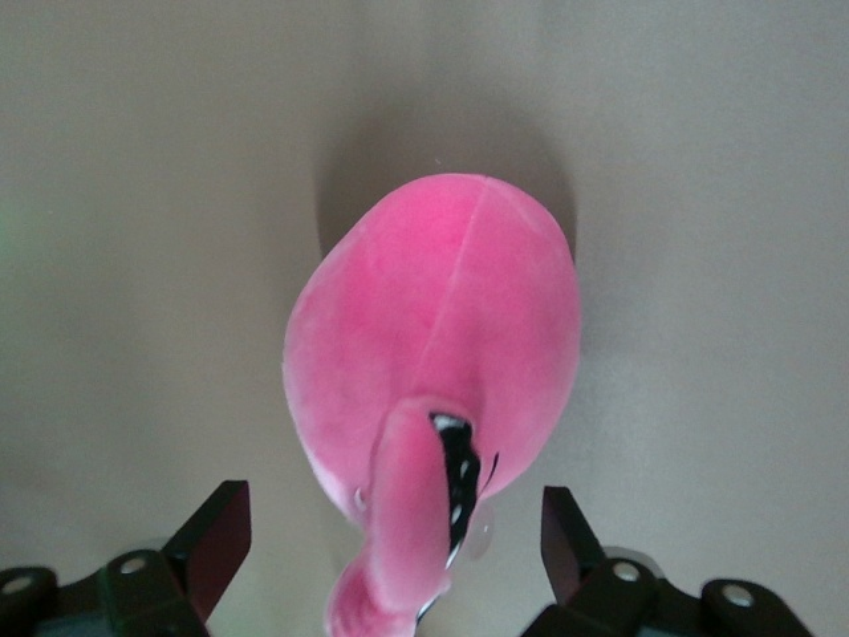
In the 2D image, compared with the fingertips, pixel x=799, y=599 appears lower.
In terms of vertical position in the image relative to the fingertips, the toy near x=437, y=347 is further up.
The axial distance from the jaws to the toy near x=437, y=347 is 1.8cm.
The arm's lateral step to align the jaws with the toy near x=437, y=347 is 1.3cm right.
